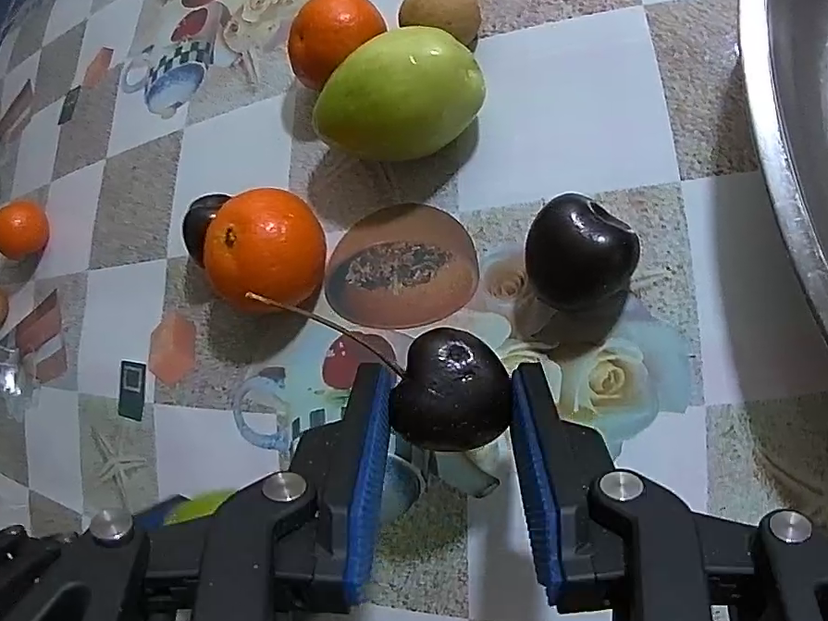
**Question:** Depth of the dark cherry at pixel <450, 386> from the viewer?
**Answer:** Around 11.6 cm.

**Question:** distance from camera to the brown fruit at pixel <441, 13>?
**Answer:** Around 17.1 cm.

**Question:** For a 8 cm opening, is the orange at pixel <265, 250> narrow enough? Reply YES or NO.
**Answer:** YES.

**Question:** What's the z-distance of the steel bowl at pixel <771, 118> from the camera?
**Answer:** Around 11.3 cm.

